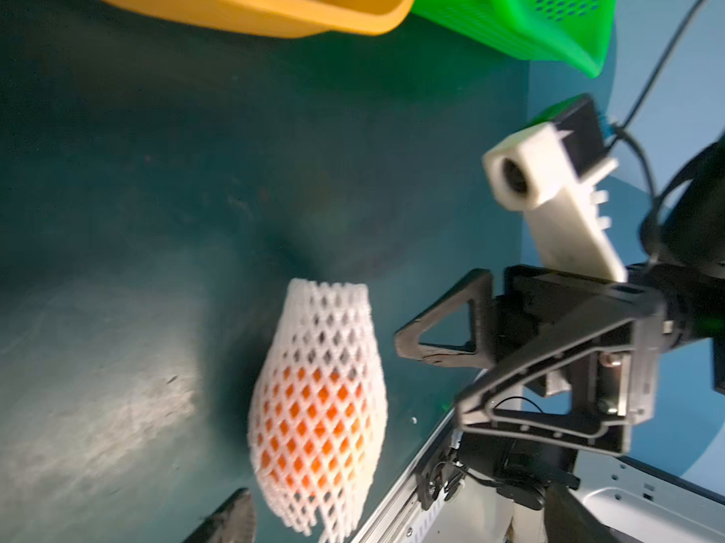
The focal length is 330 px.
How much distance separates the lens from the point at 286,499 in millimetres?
169

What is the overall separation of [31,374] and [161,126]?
0.337ft

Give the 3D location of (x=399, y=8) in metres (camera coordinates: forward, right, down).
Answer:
(0.154, 0.017, -0.108)

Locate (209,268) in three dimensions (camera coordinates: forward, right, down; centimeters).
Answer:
(17.9, -7.6, 0.0)

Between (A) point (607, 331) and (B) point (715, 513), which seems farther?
(B) point (715, 513)

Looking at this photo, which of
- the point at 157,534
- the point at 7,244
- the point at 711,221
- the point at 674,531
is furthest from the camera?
the point at 674,531

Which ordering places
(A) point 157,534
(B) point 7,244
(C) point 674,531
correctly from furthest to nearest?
(C) point 674,531 > (A) point 157,534 > (B) point 7,244

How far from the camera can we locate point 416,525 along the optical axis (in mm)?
389

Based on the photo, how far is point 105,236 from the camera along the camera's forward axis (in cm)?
14.8

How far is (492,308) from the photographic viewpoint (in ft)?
0.699

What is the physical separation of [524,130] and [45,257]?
201 millimetres

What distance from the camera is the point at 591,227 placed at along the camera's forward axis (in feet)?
0.496

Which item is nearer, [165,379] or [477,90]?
[165,379]

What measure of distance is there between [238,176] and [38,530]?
0.162 m

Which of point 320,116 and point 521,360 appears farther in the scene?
point 320,116

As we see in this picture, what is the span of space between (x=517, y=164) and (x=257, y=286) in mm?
151

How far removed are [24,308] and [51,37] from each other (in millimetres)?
88

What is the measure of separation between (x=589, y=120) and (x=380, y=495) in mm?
343

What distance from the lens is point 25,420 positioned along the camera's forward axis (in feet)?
0.447

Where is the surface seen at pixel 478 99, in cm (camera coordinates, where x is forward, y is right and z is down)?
(36.6, 12.9, -17.6)

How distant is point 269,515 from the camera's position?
0.739 feet

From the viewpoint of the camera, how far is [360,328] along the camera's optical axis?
18.0cm

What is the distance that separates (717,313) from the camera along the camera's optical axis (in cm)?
16.7
